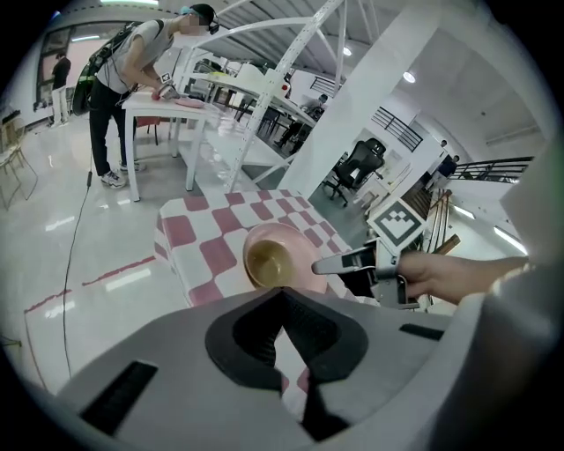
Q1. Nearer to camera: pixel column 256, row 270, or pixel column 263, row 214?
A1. Pixel column 256, row 270.

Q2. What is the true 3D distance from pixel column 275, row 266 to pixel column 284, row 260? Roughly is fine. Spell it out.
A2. Three centimetres.

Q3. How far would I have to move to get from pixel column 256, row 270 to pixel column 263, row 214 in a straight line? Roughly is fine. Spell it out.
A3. Twenty-one centimetres.

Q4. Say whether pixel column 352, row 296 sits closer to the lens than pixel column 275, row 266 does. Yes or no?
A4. No.

